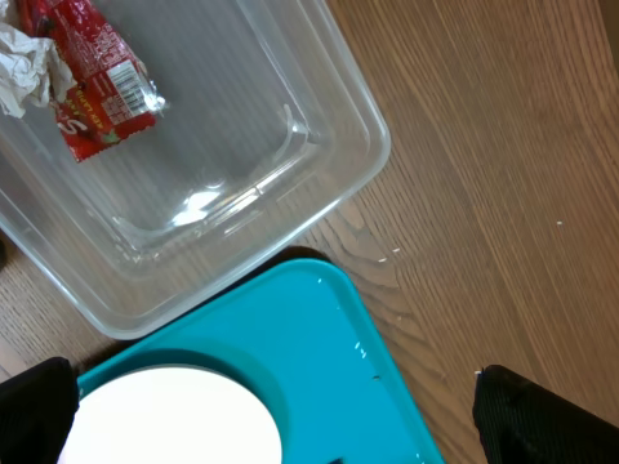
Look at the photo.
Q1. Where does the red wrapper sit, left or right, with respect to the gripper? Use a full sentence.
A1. Relative to the gripper, the red wrapper is on the left.

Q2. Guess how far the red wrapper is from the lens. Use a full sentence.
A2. From the viewpoint of this photo, the red wrapper is 26.1 cm away.

